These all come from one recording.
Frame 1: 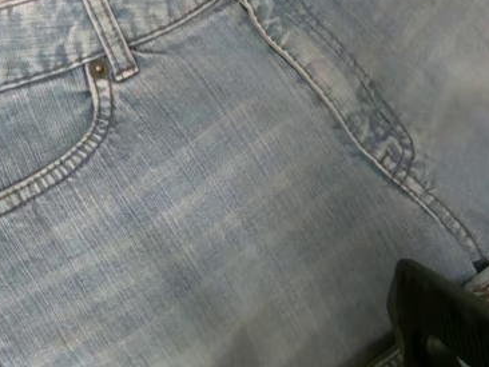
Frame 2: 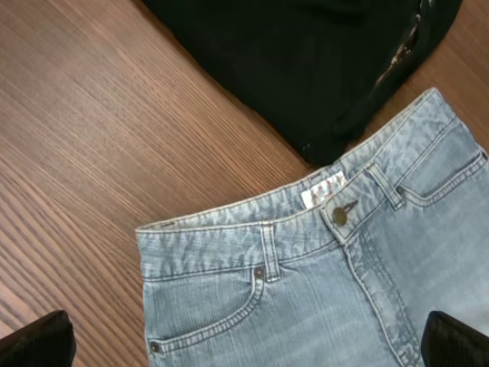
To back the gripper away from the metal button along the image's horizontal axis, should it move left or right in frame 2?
Left.
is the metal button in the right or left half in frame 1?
Left.
